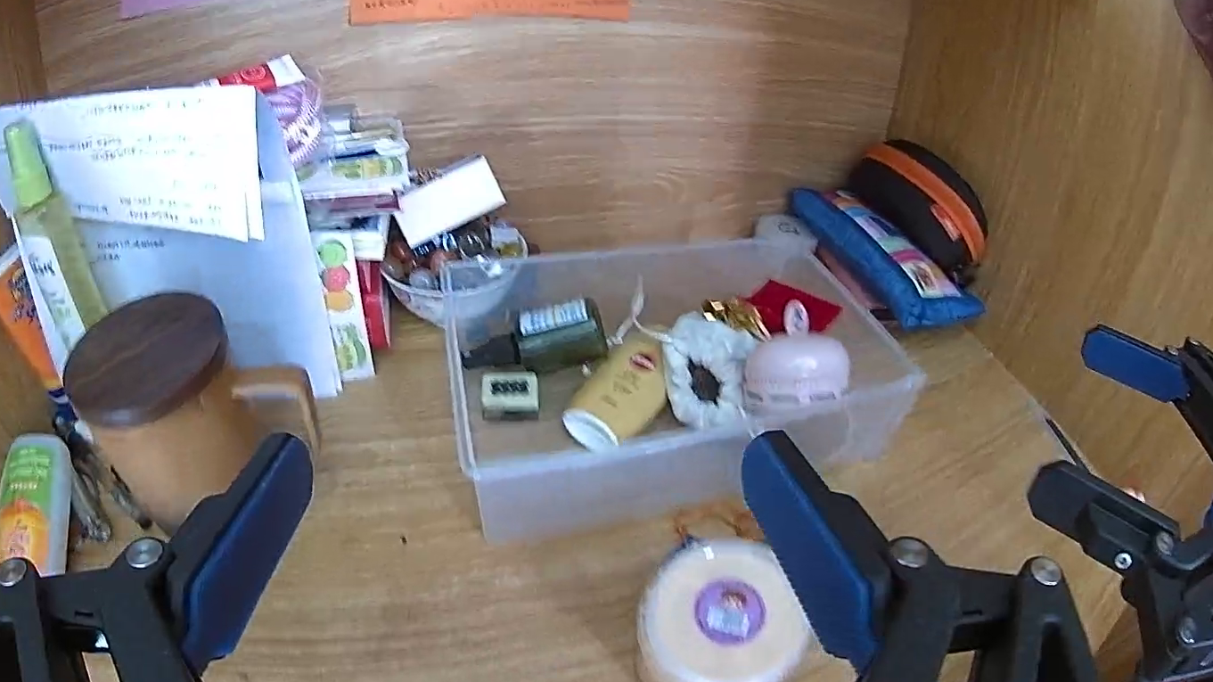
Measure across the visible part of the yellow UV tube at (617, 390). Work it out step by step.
Actual size ≈ 4.7 cm
Opposite edges: (596, 368), (650, 424)
Size in the image = √((650 - 596)² + (424 - 368)²) = 78 px
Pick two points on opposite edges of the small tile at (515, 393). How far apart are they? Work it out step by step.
Actual size ≈ 3.5 cm
Opposite edges: (480, 393), (539, 393)
Size in the image = 539 - 480 = 59 px
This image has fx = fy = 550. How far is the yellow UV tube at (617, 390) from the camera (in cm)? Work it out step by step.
Depth = focal length · actual size / size in the image = 550 · 4.7 / 78 = 33.1 cm
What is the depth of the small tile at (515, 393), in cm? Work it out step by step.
Depth = focal length · actual size / size in the image = 550 · 3.5 / 59 = 32.6 cm
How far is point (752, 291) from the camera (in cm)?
39.0
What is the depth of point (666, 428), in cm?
32.1
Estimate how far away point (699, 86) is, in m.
0.426
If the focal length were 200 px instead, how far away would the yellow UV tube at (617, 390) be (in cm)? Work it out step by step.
Depth = focal length · actual size / size in the image = 200 · 4.7 / 78 = 12.1 cm
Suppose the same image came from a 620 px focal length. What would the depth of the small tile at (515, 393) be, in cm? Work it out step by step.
Depth = focal length · actual size / size in the image = 620 · 3.5 / 59 = 36.8 cm
